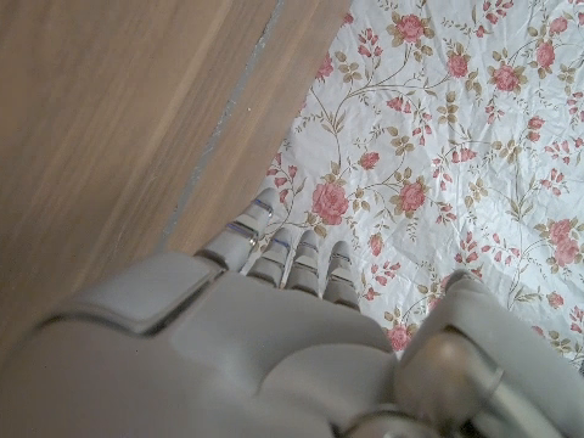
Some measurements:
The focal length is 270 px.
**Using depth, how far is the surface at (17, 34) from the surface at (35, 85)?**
2.0 centimetres

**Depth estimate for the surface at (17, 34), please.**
12.8 centimetres

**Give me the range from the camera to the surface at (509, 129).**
54.6 centimetres

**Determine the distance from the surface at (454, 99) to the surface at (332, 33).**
28.9 centimetres

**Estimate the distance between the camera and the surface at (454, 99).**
55.5 centimetres

